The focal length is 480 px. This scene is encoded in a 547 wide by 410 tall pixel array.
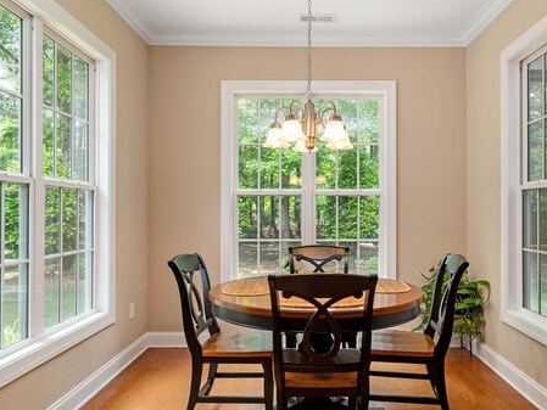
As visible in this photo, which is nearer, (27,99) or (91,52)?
(27,99)

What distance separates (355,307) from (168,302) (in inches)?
99.7

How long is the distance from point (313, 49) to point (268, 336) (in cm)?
264

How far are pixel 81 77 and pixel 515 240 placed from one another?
3.25 metres

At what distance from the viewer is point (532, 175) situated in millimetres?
3220

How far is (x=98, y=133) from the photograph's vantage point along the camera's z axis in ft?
11.8

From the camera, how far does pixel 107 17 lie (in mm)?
3557

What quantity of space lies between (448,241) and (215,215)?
2104mm

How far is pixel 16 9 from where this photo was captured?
103 inches

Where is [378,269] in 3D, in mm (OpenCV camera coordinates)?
(968, 595, 4397)

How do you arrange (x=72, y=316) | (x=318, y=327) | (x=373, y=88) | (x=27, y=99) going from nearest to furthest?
(x=318, y=327) → (x=27, y=99) → (x=72, y=316) → (x=373, y=88)

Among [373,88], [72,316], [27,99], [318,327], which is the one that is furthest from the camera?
[373,88]

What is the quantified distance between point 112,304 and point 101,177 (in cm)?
93

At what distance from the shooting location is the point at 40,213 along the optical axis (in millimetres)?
2771

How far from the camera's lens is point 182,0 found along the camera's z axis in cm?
367

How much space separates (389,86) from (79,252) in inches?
112

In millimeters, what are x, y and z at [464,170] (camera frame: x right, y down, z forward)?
(1717, -306, 4215)

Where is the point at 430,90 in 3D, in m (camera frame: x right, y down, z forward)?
(1.41, -1.03, 4.24)

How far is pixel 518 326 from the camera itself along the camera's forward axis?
3167 millimetres

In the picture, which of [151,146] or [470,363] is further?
[151,146]

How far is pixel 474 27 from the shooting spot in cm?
390

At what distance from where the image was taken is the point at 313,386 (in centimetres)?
217
